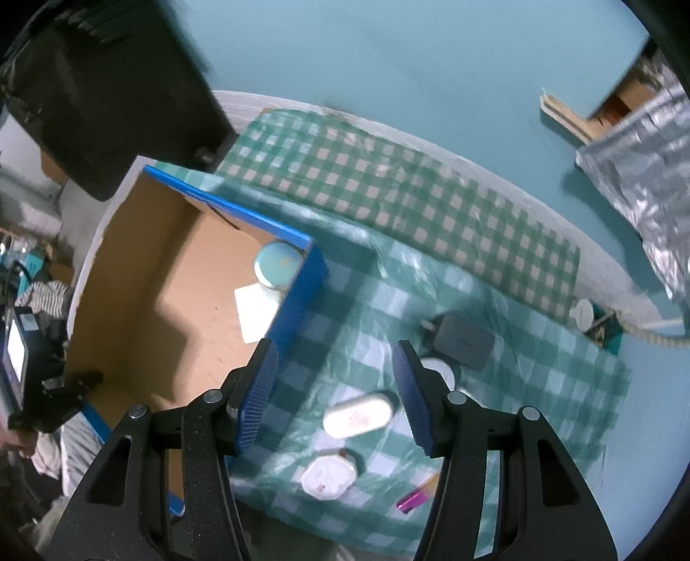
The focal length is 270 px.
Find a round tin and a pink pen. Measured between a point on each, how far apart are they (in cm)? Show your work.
Round tin: pixel (278, 264), depth ≈ 20.7 cm
Pink pen: pixel (416, 497), depth ≈ 22.5 cm
Gap in the image plane ≈ 30.5 cm
Depth gap = 22.5 - 20.7 = 1.8 cm
Straight-line distance = √(gap in the image plane² + depth gap²) = √(30.5² + 1.8²) = 30.6 cm
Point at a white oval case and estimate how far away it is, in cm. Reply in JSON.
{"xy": [359, 415], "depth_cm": 23.7}
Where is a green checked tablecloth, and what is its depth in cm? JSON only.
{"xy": [518, 371], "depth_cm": 25.1}
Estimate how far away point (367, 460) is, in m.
0.249
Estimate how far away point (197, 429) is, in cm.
5.9
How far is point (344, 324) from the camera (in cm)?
28.1
